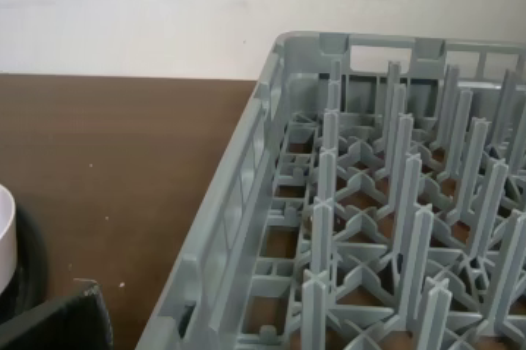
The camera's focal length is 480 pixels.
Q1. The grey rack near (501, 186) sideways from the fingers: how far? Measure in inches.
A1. right 4.1 in

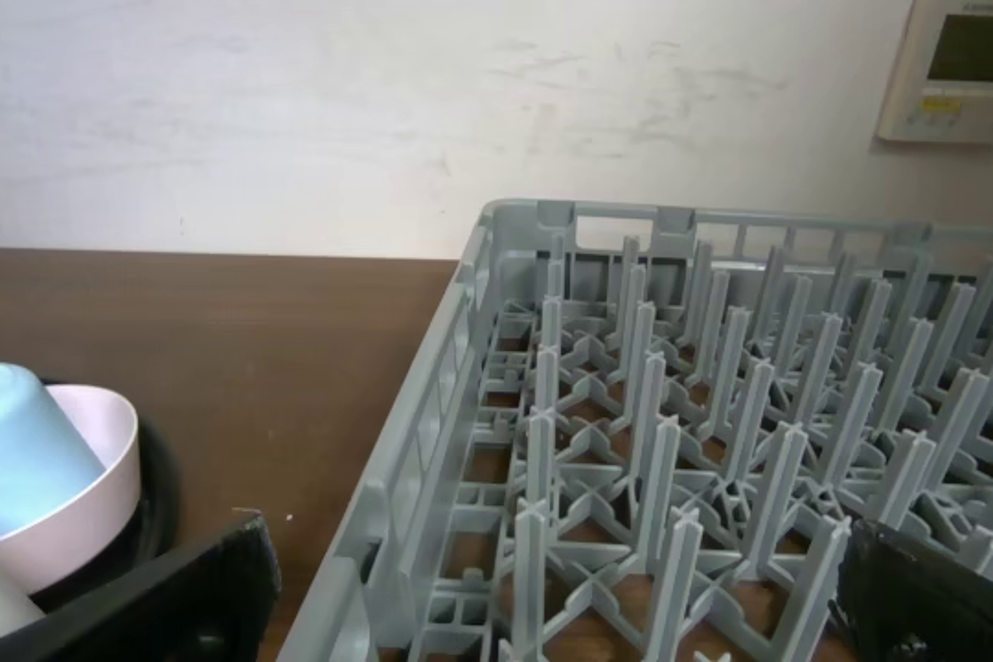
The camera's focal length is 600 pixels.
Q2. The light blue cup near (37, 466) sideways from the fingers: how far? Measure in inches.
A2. left 9.1 in

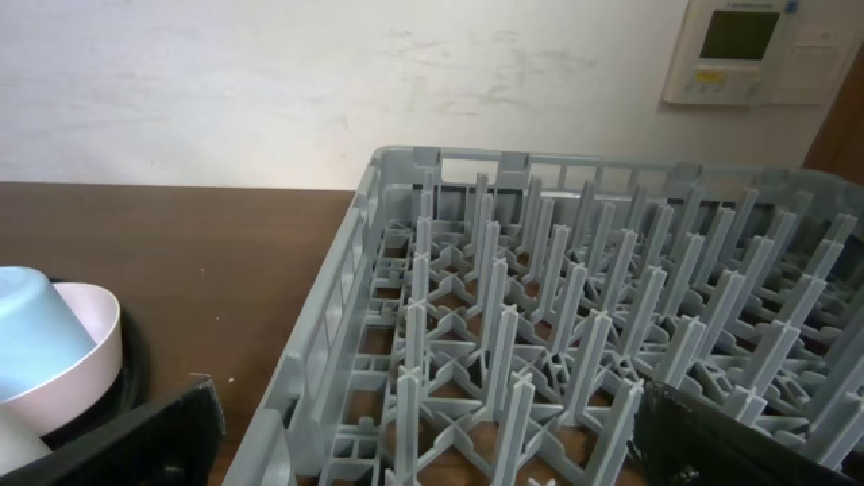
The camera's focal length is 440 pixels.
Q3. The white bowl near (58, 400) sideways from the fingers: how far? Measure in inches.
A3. left 8.8 in

